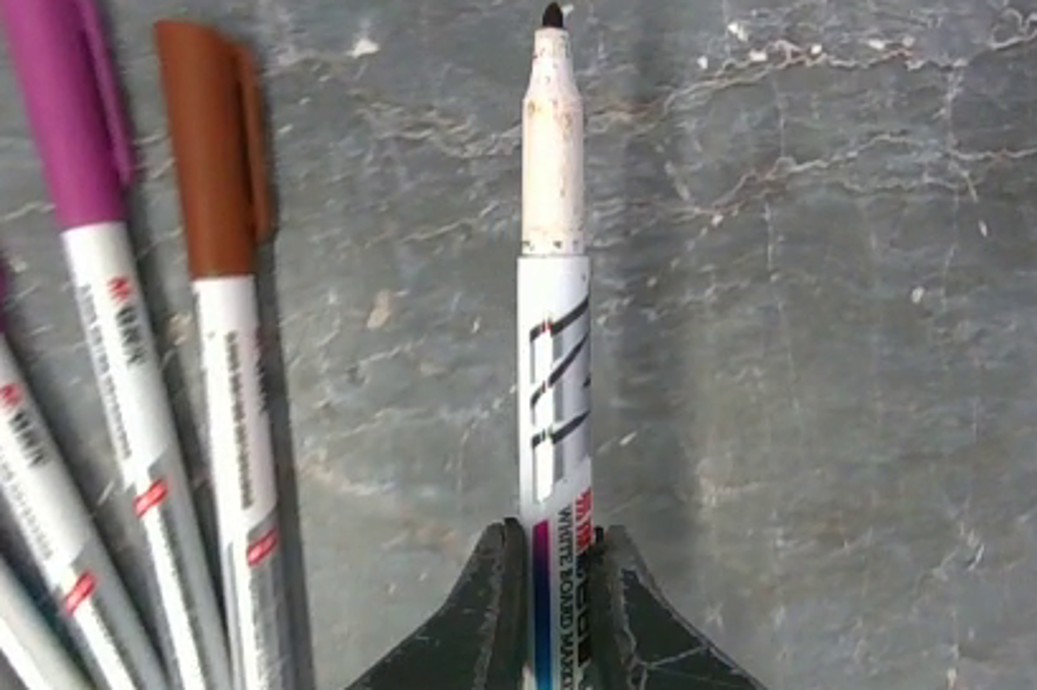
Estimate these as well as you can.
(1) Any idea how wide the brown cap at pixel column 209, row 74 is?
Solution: Best guess: 14 mm.
